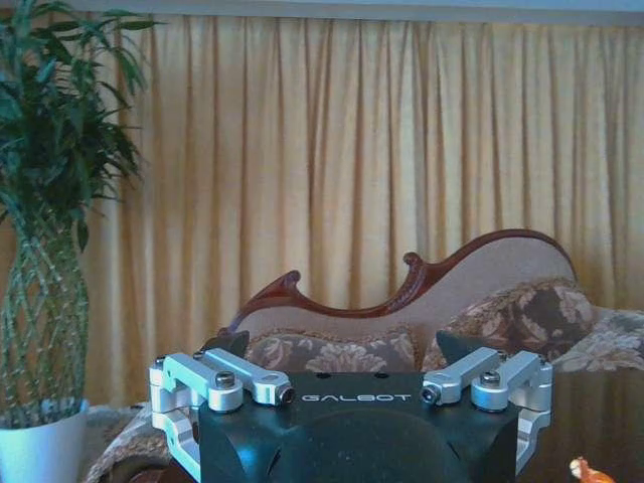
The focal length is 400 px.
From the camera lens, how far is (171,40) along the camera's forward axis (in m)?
2.300

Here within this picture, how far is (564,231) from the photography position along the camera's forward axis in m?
2.487

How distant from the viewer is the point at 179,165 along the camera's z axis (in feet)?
7.583

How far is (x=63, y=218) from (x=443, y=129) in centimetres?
206.8

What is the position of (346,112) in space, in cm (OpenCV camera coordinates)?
(13.9, -80.7, 238.4)

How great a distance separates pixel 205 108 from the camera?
2318mm

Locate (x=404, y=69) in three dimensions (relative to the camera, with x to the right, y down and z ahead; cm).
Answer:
(48.4, -106.1, 237.8)

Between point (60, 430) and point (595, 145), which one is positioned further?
point (595, 145)

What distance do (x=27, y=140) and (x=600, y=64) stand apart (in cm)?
313.9

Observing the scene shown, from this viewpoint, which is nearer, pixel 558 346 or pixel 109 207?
pixel 558 346

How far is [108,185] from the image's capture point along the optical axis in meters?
2.219

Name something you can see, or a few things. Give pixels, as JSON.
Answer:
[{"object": "orange scrap", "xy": [584, 469]}]

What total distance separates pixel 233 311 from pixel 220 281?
194 mm

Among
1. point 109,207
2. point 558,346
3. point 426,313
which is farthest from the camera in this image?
point 109,207

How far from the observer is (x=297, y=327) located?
1727mm

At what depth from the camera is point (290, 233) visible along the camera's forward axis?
2.362m

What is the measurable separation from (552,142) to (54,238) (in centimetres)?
275.5

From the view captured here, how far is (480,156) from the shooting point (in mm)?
2460
